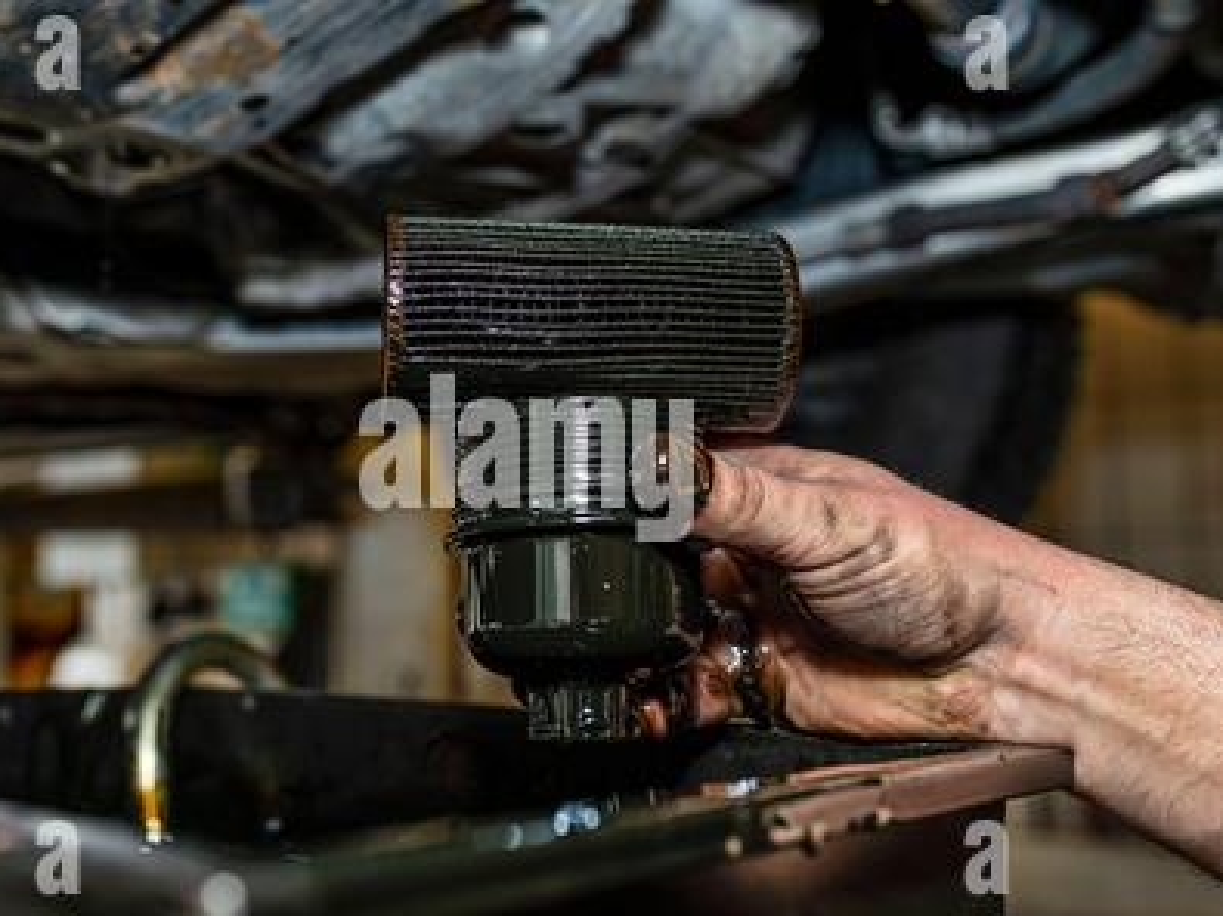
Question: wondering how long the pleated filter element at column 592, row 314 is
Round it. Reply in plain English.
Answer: Roughly 11 cm at its longest.

